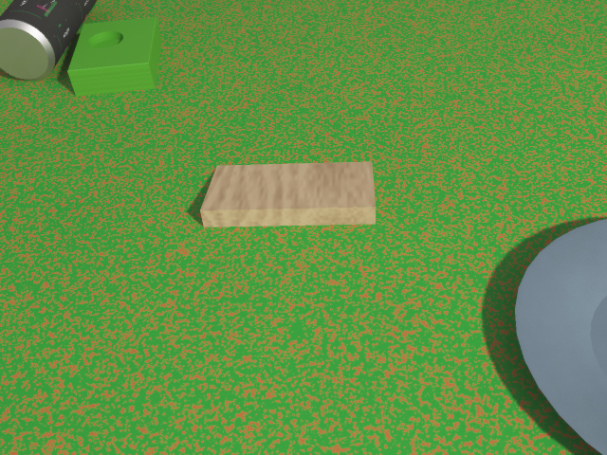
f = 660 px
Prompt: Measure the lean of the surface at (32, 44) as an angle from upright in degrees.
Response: 0

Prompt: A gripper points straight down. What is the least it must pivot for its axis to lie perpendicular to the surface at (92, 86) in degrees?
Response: 90

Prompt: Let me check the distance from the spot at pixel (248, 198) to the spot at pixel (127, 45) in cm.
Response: 21

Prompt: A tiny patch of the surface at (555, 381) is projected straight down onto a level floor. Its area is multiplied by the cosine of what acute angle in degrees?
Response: 12

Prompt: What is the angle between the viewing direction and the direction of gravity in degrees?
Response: 47

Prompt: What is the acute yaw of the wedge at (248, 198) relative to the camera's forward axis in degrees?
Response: 84

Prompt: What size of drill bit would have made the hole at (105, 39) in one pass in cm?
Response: 3

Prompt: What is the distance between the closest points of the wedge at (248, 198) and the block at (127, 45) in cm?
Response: 12

